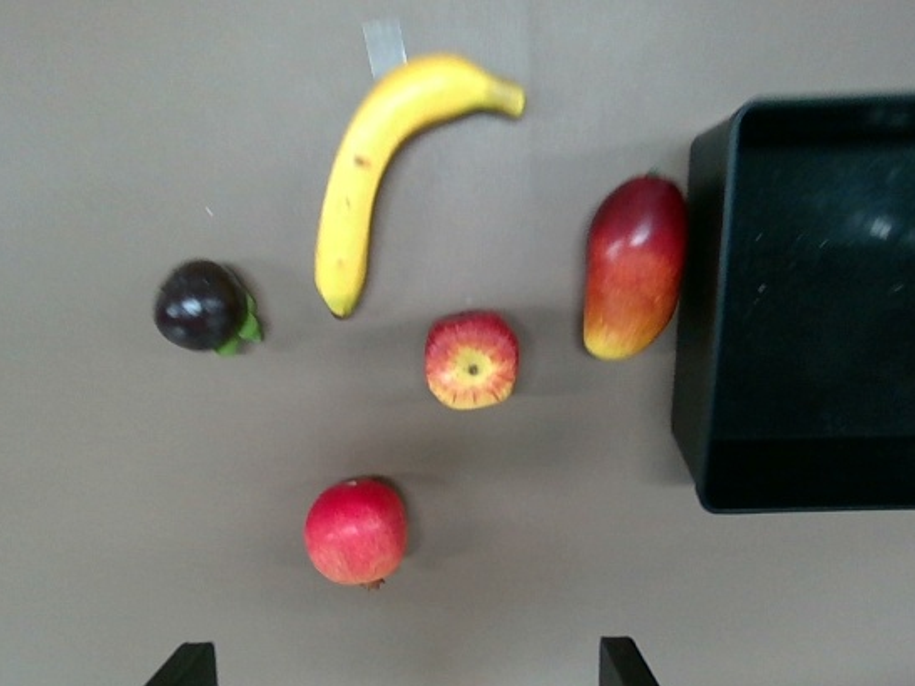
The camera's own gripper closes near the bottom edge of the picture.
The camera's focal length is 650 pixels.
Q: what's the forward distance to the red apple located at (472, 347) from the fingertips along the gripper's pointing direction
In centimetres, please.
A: Roughly 26.0 centimetres
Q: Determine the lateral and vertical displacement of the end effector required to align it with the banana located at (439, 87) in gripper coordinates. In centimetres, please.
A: Right by 0.1 centimetres, then up by 23.7 centimetres
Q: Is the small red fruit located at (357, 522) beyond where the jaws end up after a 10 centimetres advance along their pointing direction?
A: Yes
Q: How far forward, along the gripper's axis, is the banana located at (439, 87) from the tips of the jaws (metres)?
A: Roughly 0.251 metres
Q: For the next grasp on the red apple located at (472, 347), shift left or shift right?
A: Right
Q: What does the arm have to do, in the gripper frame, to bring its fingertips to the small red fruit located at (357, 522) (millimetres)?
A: Left by 59 millimetres, then down by 45 millimetres, then forward by 297 millimetres
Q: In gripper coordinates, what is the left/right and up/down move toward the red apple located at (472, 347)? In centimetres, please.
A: Right by 2.2 centimetres, then up by 7.9 centimetres
